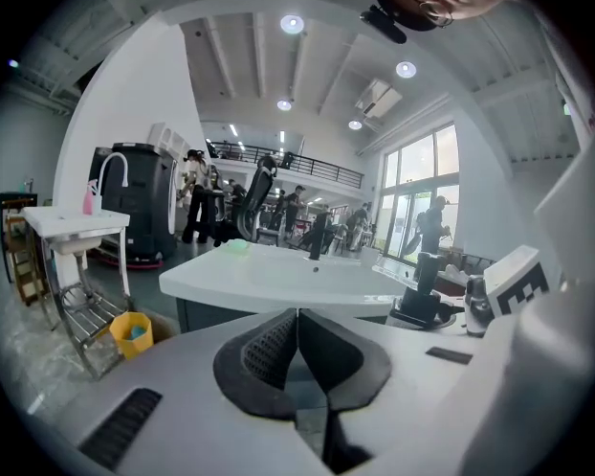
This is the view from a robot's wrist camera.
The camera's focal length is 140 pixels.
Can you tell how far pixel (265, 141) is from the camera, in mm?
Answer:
5588 mm
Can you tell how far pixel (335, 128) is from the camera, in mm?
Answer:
5431 mm
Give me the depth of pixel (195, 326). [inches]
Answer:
7.9 in
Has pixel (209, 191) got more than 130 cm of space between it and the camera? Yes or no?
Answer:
no
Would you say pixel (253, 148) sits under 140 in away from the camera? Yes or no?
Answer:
no
